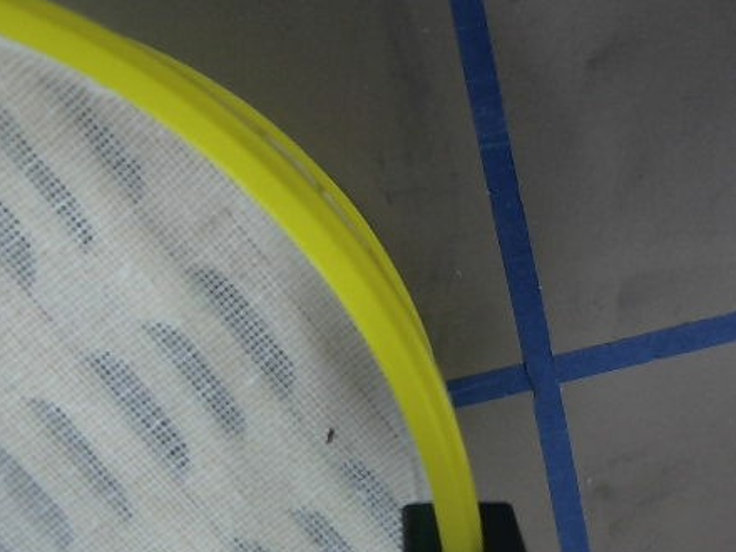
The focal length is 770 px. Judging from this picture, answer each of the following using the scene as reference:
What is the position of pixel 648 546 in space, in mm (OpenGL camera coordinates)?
(98, -95, -267)

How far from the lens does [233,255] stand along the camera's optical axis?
0.508ft

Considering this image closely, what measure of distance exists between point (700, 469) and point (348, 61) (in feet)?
0.594

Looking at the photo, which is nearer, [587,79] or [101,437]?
[101,437]

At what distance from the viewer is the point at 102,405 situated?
0.544 ft

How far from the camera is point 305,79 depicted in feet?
0.772

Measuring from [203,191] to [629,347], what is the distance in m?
0.163

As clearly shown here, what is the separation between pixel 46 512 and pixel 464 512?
95 millimetres

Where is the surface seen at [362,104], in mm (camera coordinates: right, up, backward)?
(-2, 53, -237)

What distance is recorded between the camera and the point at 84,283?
160mm

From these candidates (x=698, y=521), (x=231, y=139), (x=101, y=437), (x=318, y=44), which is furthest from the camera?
(x=698, y=521)

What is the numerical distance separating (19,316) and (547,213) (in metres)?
0.156

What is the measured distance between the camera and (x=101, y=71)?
0.382ft

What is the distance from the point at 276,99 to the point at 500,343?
4.15 inches

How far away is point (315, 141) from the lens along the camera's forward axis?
0.784 feet

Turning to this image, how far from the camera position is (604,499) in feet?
0.865

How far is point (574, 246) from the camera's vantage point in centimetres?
24.7

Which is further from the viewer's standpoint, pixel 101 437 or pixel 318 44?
pixel 318 44

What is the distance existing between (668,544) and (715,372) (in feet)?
0.209

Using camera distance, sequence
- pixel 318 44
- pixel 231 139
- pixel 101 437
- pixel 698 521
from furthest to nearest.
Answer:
pixel 698 521 → pixel 318 44 → pixel 101 437 → pixel 231 139

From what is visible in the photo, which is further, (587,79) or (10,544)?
(587,79)

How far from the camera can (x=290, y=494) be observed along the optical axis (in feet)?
0.553

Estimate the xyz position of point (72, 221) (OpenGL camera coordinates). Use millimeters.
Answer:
(-59, 11, -156)
